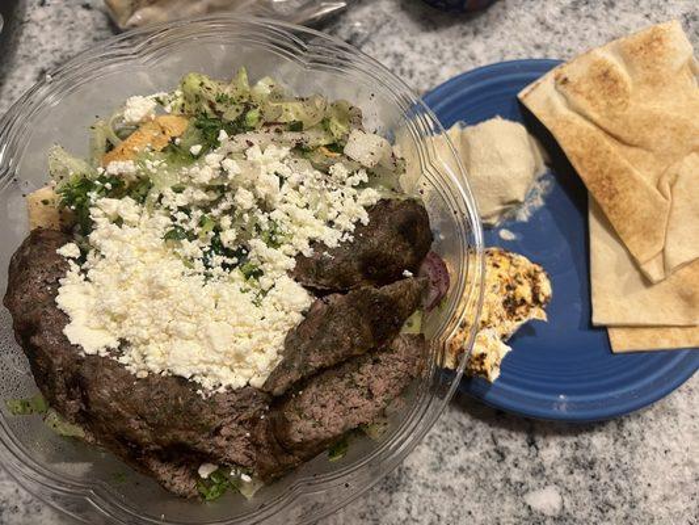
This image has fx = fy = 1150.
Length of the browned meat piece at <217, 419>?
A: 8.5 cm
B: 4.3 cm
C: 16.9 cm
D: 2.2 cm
C
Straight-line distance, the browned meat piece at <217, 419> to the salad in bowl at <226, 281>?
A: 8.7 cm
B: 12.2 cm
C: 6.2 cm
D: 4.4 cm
C
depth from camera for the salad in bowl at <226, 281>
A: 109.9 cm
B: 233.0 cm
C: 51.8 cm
C
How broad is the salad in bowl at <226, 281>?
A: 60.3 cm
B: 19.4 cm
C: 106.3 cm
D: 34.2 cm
B
